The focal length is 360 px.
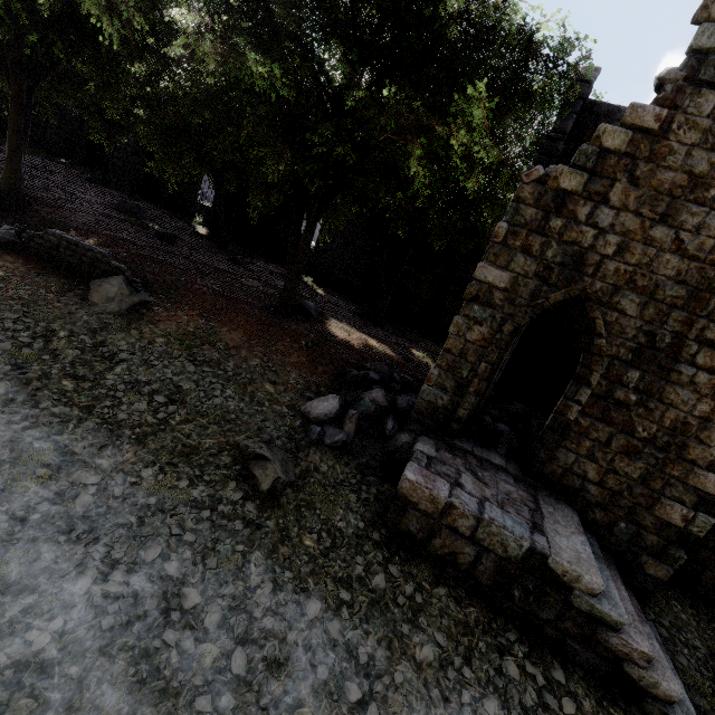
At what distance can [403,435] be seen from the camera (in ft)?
26.8

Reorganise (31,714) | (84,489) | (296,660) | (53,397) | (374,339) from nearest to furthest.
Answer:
(31,714)
(296,660)
(84,489)
(53,397)
(374,339)

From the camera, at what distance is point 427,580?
614 cm

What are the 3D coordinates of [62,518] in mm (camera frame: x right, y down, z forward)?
(-4133, 2258, 5000)

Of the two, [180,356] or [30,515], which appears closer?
[30,515]

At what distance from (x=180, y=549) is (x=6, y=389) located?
4.45 m

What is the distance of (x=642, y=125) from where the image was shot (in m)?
6.24

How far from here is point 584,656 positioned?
19.1 ft

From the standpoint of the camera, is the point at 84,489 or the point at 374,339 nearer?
the point at 84,489

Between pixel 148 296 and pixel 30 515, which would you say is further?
pixel 148 296

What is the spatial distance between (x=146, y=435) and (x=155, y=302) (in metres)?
4.87

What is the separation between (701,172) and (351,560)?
888 centimetres

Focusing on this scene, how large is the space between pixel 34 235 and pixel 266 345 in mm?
6976

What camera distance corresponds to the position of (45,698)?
3.62 meters

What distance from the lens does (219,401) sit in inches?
310

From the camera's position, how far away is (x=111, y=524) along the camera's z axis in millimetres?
5164

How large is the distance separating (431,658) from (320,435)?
424 centimetres

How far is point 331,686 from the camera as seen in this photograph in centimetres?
452

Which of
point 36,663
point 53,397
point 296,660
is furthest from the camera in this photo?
point 53,397

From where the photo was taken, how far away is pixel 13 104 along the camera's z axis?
10.9 metres

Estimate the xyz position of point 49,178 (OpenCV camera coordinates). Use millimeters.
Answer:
(-15080, -8785, 17516)

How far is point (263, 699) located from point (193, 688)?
0.80 m

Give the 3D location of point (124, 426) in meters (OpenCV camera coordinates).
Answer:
(-4.28, 1.26, 6.57)
